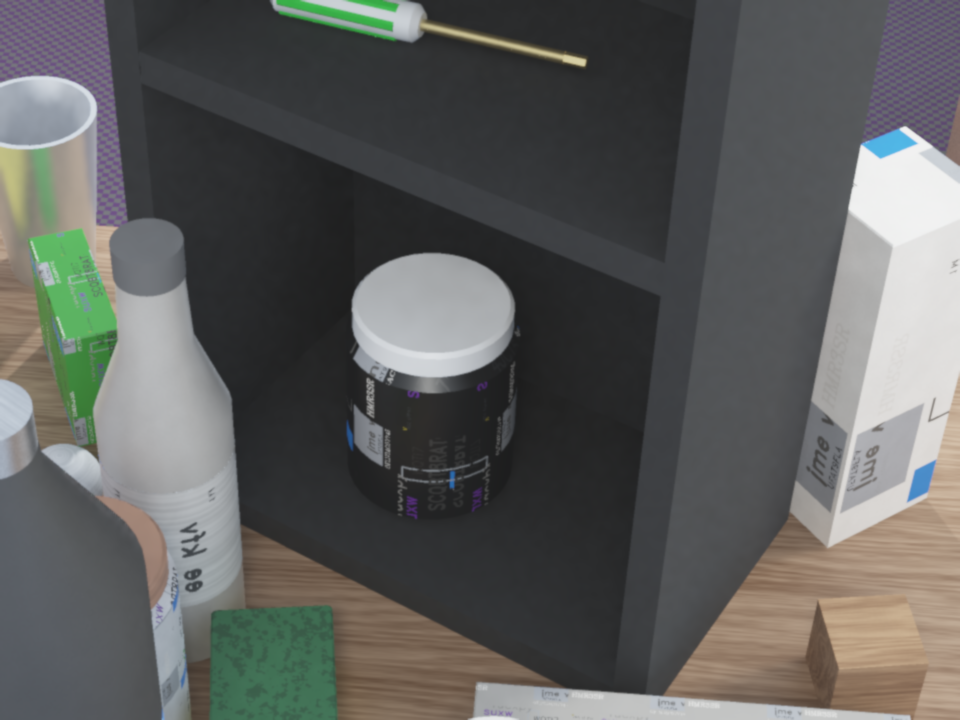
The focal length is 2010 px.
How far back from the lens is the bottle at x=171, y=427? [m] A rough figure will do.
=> It's roughly 0.85m from the lens.
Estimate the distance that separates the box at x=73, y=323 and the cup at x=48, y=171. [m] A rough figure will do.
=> 0.11m
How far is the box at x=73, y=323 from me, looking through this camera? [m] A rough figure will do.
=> Maybe 1.01m.
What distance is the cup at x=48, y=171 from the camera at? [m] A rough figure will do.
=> 1.08m or so.
